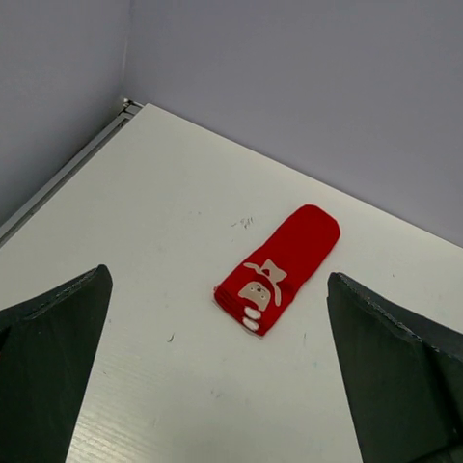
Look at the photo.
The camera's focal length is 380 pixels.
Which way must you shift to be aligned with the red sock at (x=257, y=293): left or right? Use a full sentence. Relative to my fingers, the red sock is on my right.
